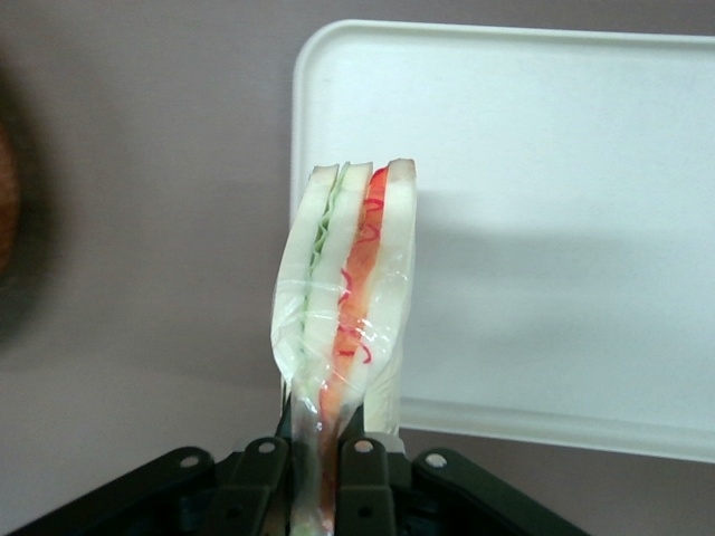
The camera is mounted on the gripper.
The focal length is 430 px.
Find the depth of the cream tray at (558, 201). Answer: About 0.274 metres
Find the depth of point (634, 180). Answer: About 0.267 metres
Find the depth of point (254, 388). Answer: About 0.336 metres
Find the depth of point (407, 41). Answer: About 0.258 metres
Find the depth of point (677, 231). Answer: About 0.272 metres
Find the depth of point (532, 58). Answer: About 0.254 metres
Length of the straight line joining point (68, 141) and point (532, 58)? Answer: About 0.308 metres
What's the depth of point (89, 374) in this frame? Answer: About 0.348 metres
